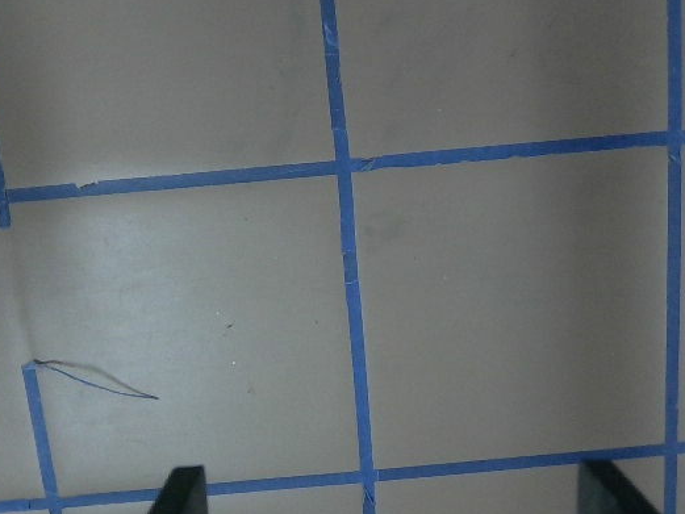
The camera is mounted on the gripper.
Question: Estimate the distance between the camera and the spot at pixel column 257, row 243. In m, please.
Answer: 0.443 metres

Question: The spot at pixel column 506, row 251 is how far from the camera in m?
Answer: 0.448 metres

Question: Does the spot at pixel column 137, row 250 fall at a range of less than 0.87 metres from the camera? (Y/N)
Answer: Y

